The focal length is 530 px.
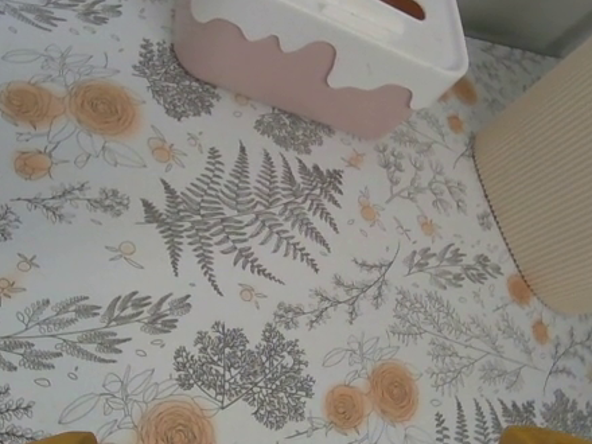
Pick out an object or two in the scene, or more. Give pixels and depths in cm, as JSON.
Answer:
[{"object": "white tissue box", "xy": [320, 30], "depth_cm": 31.9}, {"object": "floral worktop", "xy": [65, 339], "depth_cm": 25.1}]

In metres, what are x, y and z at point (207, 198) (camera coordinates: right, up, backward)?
(-0.054, 0.014, -0.328)

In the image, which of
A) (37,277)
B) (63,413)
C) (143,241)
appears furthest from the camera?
(143,241)

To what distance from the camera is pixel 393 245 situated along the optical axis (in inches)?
15.50

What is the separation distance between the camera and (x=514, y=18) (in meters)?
0.672

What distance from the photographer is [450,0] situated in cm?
40.2

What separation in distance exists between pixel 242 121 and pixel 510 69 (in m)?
0.381

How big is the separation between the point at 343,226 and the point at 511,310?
17.0 centimetres

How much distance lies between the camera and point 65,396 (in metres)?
0.240

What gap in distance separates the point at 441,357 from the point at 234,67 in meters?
0.243

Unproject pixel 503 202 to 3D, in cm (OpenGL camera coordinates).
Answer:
(17.9, 1.6, -45.9)

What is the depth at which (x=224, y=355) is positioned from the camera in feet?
0.948

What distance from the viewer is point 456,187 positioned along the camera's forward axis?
46.3 cm

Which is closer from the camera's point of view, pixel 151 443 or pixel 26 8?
pixel 151 443

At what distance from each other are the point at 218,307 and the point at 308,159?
138mm

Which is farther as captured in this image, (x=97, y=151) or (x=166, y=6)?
(x=166, y=6)

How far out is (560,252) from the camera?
1.382ft

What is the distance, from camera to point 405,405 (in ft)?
1.107
